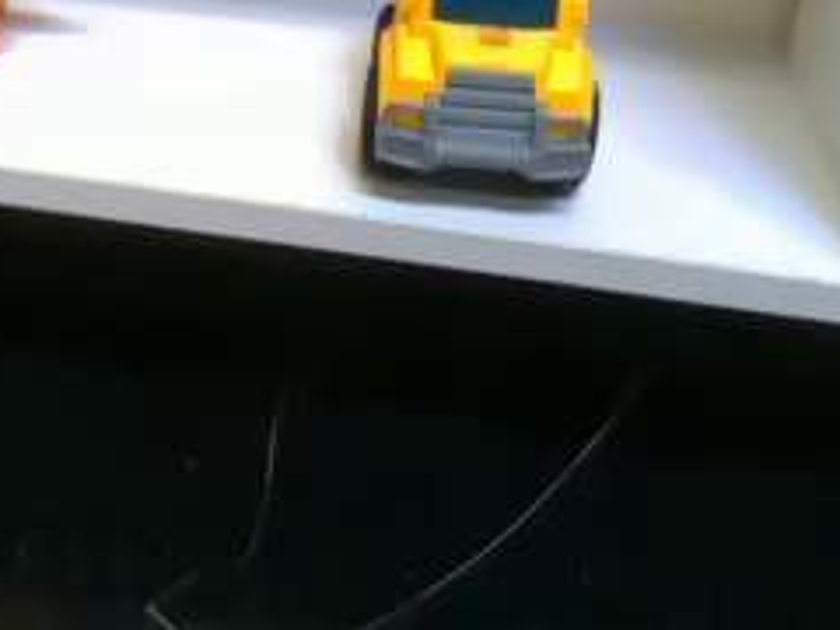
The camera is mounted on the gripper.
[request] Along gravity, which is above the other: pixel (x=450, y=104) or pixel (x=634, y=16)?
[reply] pixel (x=450, y=104)
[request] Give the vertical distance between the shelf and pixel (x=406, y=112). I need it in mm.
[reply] 28
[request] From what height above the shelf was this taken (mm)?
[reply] 147
